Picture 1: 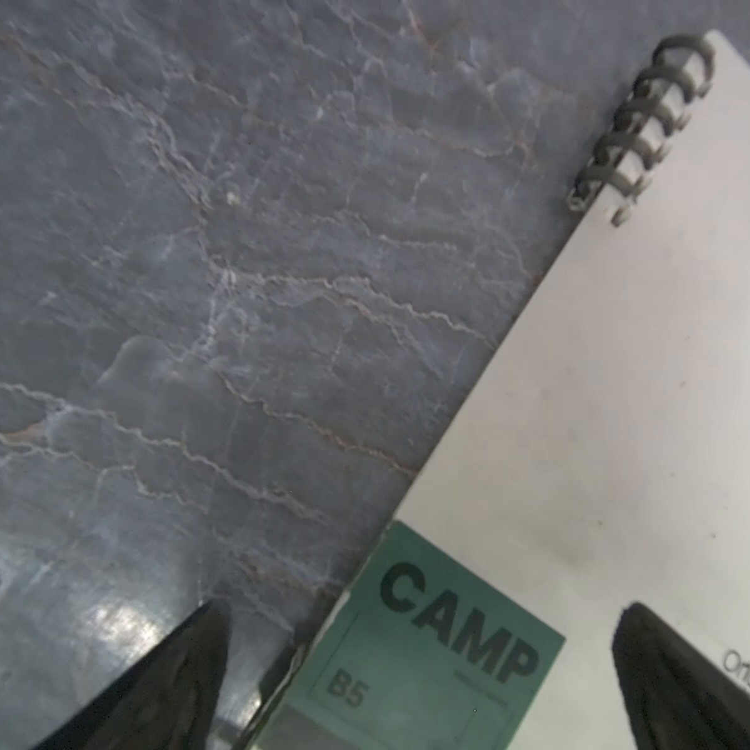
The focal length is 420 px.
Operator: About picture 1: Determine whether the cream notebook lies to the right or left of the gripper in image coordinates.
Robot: Right
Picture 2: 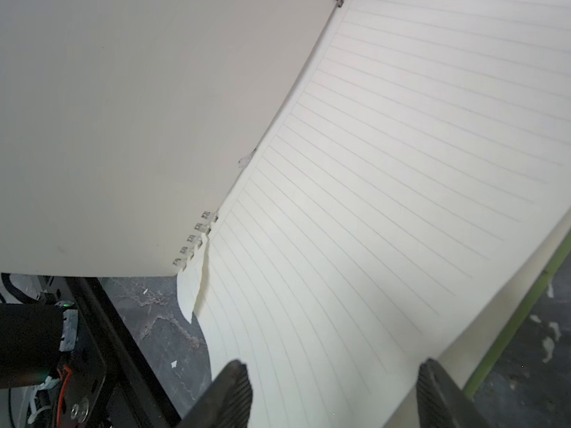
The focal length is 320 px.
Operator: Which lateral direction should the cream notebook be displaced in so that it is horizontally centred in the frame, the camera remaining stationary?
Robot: Right
